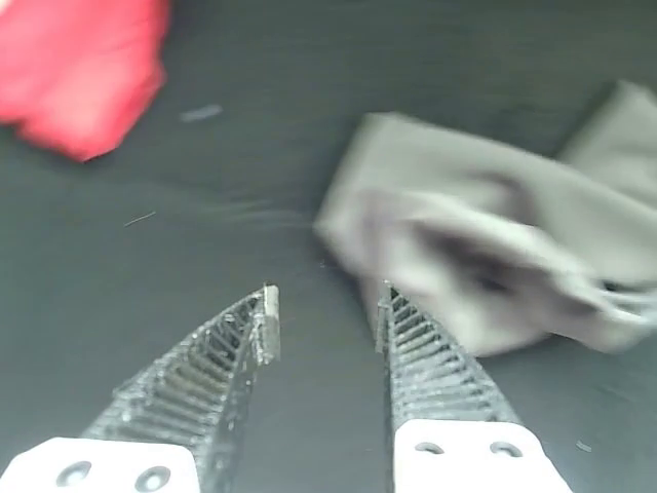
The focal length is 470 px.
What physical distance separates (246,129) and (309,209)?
0.064 meters

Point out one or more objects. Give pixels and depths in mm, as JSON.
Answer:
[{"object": "red shirt", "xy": [83, 72], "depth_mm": 293}, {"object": "grey shirt", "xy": [493, 248], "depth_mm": 269}]

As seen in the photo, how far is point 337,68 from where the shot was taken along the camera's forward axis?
29.3cm

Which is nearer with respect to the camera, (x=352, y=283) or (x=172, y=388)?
(x=172, y=388)

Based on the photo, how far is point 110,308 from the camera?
30.0 centimetres

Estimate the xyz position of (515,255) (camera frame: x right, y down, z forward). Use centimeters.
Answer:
(11.3, 0.8, 26.7)

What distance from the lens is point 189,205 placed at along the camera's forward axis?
0.979ft

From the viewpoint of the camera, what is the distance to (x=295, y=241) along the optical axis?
11.63 inches

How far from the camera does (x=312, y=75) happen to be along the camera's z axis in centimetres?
29.4

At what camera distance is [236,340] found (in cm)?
11.1

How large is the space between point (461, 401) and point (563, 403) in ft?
0.783

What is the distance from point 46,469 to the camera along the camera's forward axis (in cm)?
6.9

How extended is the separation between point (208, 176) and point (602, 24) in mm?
257

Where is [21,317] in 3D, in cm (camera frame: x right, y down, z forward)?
(-19.1, 5.0, 30.3)

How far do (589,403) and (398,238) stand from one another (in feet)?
0.498

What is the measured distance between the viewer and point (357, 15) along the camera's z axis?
0.959ft
